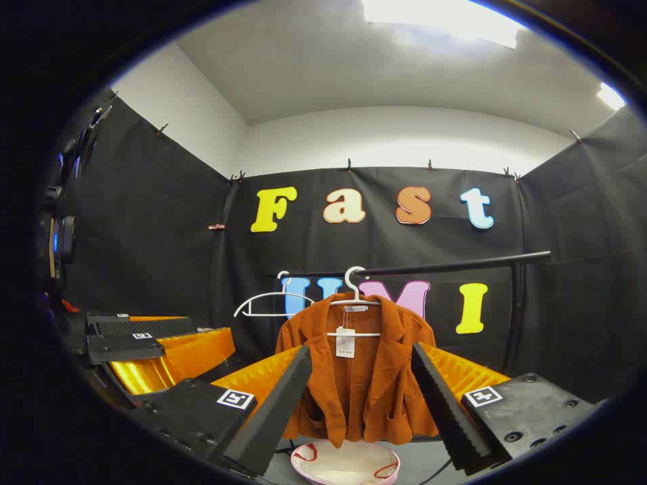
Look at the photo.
Seen from the camera, the black rail at (458, 266) lies at a depth of 34.5 cm.
The camera depth at point (299, 105) is 207.1 cm.
Taking depth into account, the black rail at (458, 266) and the rust-orange jacket at (367, 391) are 45.4 cm apart.
